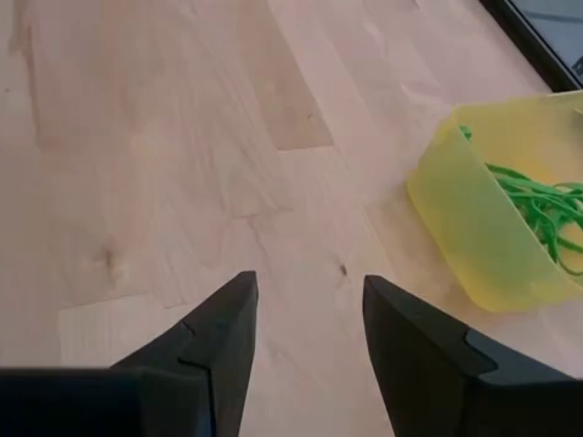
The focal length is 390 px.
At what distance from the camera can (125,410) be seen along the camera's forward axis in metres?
0.035

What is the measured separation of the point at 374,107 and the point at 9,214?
0.869 feet

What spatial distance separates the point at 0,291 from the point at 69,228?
1.64 inches

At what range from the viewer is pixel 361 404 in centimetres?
19.9

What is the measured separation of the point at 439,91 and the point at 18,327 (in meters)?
0.364

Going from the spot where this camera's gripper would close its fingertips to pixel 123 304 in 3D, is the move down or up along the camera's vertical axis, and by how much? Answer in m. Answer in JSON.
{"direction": "down", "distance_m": 0.022}

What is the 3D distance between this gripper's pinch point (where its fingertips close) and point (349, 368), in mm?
116

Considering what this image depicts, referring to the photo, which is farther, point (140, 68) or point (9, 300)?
point (140, 68)

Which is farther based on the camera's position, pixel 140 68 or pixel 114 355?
pixel 140 68

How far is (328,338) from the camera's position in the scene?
0.695ft

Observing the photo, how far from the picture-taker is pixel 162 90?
264 mm

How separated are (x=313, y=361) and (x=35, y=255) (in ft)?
0.485

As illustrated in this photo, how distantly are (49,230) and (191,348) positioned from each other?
0.170 metres

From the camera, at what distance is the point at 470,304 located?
0.254 meters

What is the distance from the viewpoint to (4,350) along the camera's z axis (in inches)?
6.41

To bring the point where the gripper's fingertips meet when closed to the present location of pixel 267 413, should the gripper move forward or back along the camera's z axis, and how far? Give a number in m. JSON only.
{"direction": "forward", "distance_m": 0.074}

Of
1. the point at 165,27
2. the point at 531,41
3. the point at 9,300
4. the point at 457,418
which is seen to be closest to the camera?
the point at 457,418

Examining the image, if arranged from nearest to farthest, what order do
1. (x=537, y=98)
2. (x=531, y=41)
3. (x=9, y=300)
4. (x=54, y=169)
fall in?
(x=9, y=300) < (x=54, y=169) < (x=537, y=98) < (x=531, y=41)

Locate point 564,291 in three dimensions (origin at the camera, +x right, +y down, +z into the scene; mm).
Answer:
(137, 37, 202)

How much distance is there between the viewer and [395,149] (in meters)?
0.307

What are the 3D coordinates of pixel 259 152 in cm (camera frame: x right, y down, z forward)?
(-2.2, -4.4, 26.3)

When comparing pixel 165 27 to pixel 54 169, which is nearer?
pixel 54 169

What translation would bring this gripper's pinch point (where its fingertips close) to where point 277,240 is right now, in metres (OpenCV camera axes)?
(-0.015, -0.006, 0.124)

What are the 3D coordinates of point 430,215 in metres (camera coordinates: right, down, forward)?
(0.094, -0.002, 0.270)

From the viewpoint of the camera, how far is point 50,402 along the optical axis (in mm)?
34

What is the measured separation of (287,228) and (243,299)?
0.155 m

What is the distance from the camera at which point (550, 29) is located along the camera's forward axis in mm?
2842
